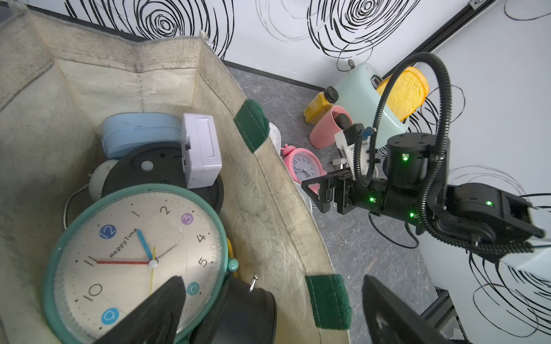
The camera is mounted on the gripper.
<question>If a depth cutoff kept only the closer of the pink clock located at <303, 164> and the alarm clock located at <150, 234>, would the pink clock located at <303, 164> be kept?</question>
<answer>no</answer>
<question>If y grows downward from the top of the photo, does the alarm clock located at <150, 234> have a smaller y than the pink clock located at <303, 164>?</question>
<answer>no</answer>
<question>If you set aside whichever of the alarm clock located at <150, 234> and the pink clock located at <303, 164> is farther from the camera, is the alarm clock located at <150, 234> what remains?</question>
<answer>yes</answer>
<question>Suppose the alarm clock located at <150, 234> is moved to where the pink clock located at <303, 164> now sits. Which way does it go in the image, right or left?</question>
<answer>right</answer>
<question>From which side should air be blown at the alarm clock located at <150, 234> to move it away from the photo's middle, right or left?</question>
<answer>right</answer>
